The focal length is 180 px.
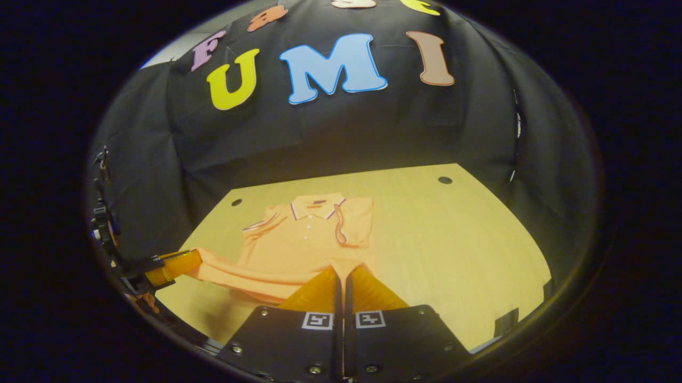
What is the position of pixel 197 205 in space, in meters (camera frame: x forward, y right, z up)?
(0.677, -0.777, -0.056)

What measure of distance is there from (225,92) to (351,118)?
0.549 meters

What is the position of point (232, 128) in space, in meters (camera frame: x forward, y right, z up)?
(0.554, -0.459, 0.318)

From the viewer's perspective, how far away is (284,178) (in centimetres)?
70.0

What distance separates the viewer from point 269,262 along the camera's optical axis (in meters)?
0.339

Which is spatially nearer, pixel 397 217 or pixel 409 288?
pixel 409 288

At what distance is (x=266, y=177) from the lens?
2.284 ft

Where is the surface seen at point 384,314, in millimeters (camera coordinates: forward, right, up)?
(63, 21, -66)

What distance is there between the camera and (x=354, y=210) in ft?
1.519

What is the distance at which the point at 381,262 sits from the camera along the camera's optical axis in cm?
30.9

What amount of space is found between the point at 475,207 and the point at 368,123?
18.10 inches

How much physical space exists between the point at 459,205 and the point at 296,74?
0.700 metres

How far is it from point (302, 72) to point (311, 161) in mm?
394

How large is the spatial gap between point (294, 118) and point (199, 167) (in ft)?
1.872

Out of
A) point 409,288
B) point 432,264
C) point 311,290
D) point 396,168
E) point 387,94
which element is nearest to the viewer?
point 311,290

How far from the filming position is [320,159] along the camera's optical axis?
63.8 cm

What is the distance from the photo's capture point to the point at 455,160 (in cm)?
60.4

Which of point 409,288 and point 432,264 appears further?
point 432,264

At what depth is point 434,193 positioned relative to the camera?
47.4cm

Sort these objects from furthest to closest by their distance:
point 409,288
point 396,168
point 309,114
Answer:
point 396,168, point 309,114, point 409,288

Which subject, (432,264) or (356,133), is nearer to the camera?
(432,264)

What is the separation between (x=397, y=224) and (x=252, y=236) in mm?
379

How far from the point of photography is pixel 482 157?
51.2cm
